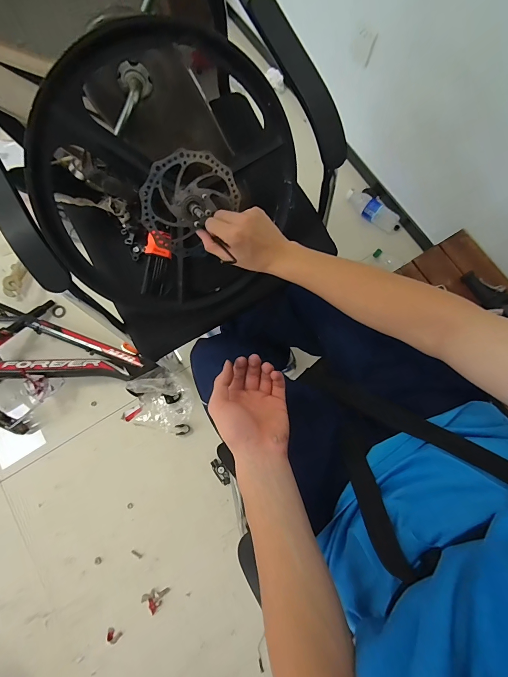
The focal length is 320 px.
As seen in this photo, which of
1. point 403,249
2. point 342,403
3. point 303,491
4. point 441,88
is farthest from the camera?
point 403,249

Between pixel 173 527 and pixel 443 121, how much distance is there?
4.330 ft

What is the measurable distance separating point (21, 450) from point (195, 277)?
903 millimetres

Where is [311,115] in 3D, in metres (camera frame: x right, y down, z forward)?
(0.089, -0.344, 0.493)

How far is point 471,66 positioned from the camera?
0.65 metres

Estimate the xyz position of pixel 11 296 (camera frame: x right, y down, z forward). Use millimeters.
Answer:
(-819, -142, 1079)

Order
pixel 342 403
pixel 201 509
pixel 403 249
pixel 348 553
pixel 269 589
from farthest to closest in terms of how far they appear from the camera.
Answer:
1. pixel 403 249
2. pixel 201 509
3. pixel 342 403
4. pixel 348 553
5. pixel 269 589

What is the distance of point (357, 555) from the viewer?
0.39 meters

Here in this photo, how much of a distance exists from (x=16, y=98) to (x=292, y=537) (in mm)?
680

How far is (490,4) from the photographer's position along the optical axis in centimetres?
56.4

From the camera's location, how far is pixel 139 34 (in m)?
0.38

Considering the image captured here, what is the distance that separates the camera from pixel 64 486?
99.2cm

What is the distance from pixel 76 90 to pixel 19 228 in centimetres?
19.6

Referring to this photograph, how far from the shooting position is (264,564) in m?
0.31

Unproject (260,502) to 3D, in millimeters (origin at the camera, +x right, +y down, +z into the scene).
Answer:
(7, 169, 323)

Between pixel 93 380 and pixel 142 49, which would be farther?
pixel 93 380

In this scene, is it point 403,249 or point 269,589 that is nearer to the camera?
point 269,589

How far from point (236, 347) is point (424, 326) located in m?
0.35

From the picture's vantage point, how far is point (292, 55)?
1.566ft

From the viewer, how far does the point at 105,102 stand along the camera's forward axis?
0.45 m

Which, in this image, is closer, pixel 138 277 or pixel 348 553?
pixel 348 553

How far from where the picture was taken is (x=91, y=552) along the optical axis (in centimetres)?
93.2

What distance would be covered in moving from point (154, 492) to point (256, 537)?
0.78m
